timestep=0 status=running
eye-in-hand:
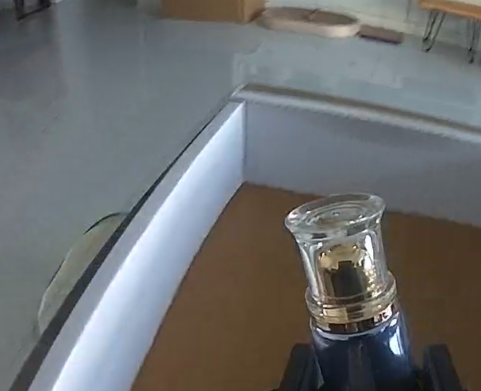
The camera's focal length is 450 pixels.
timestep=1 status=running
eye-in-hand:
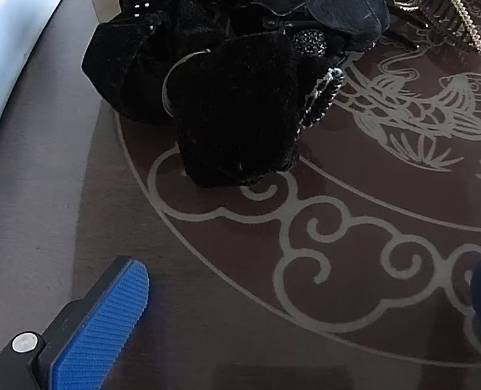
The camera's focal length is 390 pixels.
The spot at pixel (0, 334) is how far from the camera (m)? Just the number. 0.120
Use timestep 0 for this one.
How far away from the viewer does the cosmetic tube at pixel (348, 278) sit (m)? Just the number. 0.104
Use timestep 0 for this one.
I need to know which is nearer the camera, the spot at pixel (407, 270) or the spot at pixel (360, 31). spot at pixel (407, 270)
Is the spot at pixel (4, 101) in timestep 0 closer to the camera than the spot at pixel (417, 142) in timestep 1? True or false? false
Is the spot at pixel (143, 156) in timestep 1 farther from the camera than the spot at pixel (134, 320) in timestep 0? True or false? false
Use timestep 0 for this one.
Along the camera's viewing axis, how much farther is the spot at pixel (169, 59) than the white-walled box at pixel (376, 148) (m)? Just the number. 2.014
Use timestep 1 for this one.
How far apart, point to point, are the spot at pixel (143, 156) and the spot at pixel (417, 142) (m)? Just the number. 0.113
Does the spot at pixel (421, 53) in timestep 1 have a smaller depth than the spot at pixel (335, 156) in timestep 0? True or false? true
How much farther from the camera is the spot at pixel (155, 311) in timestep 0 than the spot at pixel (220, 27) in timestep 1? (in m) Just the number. 0.225
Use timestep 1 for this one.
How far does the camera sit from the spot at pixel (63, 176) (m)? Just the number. 0.153
